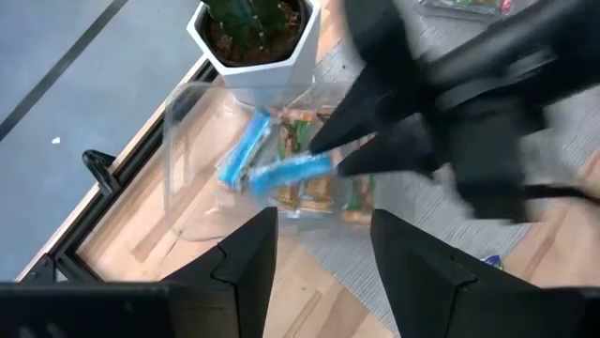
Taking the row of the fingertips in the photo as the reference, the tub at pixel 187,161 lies above it.
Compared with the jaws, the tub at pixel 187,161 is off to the left.
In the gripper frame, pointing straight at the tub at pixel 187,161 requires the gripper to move down.
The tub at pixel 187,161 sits 46.0 cm from the camera.
